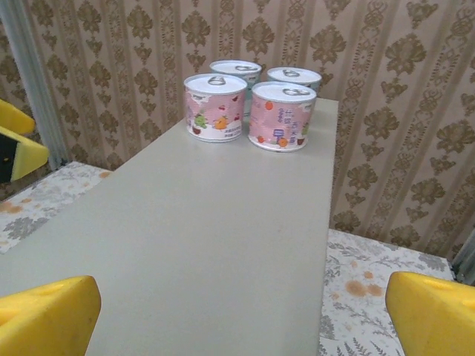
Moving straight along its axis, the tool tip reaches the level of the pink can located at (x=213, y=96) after 25.9 cm.
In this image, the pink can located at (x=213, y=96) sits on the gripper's left.
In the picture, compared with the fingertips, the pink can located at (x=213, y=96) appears higher.
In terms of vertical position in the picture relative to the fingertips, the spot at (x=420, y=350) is further down.
